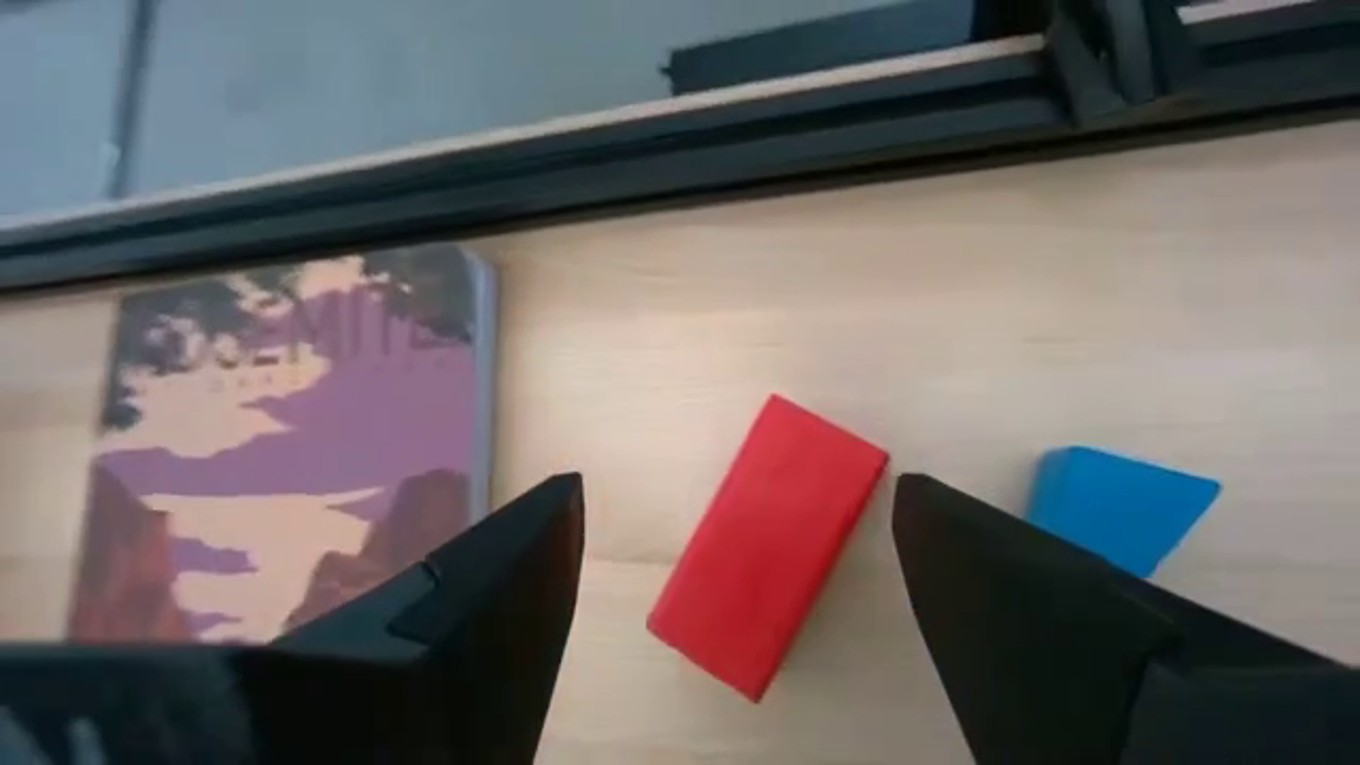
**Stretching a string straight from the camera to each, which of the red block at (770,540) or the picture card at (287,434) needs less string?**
the red block

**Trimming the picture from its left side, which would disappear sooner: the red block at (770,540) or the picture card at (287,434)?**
the picture card

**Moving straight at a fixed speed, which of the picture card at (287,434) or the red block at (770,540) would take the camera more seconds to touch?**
the picture card

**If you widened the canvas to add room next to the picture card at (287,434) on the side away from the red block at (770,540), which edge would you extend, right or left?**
left

